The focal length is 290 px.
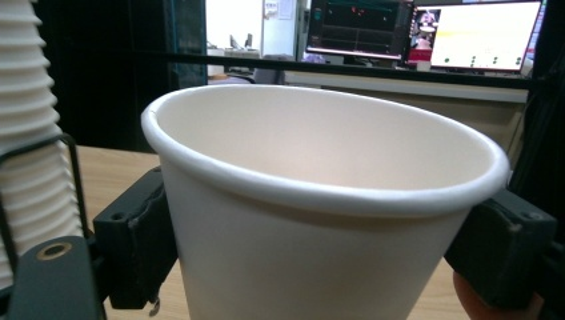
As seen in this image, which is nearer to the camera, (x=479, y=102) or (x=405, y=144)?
(x=405, y=144)

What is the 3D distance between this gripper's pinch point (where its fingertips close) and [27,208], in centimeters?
22.5

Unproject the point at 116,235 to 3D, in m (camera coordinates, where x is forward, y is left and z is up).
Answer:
(0.061, 0.035, -0.016)

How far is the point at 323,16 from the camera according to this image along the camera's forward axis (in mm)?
1720

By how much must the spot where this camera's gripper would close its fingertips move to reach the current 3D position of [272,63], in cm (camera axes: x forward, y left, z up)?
(105.6, 4.5, 39.5)

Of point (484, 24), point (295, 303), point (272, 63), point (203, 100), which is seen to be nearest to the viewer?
point (295, 303)

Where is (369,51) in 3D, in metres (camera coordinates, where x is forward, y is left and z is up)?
(1.789, -0.547, 0.671)

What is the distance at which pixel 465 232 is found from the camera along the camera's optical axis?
0.241 ft

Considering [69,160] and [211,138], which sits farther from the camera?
[69,160]

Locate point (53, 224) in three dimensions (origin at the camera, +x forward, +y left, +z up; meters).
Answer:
(0.234, 0.185, -0.053)

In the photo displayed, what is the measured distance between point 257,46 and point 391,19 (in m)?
3.426

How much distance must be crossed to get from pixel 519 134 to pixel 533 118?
280 millimetres

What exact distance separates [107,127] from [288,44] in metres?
4.015

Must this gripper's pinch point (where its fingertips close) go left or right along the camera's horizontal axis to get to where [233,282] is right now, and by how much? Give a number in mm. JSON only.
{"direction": "left", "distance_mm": 18}

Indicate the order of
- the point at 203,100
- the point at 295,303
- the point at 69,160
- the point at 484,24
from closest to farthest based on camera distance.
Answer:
the point at 295,303, the point at 203,100, the point at 69,160, the point at 484,24

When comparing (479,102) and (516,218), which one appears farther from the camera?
(479,102)

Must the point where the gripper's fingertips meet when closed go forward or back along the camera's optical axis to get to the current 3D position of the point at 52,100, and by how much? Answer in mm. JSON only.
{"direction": "forward", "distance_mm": 108}

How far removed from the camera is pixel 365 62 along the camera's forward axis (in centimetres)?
181.2

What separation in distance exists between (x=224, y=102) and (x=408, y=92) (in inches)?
61.38

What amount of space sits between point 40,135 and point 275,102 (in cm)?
20.9

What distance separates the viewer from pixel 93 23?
4.295 ft

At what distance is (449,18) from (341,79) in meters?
0.815

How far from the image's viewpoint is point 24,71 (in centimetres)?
19.4

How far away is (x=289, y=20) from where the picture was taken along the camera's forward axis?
477.7cm

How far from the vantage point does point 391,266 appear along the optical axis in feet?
0.170

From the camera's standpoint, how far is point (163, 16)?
1353mm

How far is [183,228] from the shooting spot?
0.062 meters
